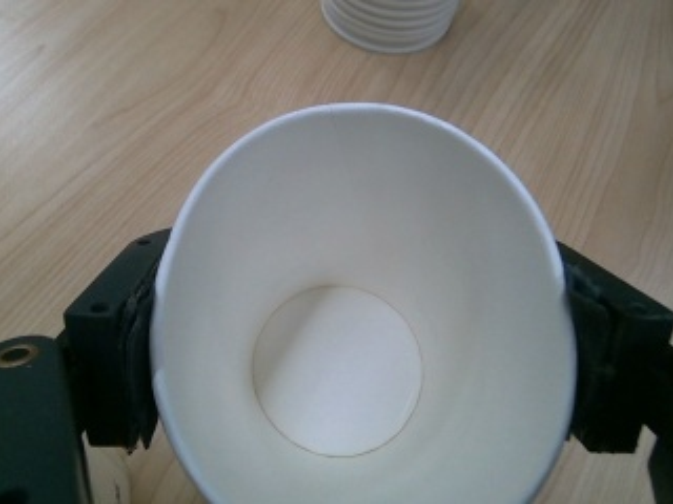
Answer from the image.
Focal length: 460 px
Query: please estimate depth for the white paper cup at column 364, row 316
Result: around 14.1 cm
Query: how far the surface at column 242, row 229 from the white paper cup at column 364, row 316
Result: around 6.0 cm
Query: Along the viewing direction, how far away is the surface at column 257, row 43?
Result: around 23.4 cm
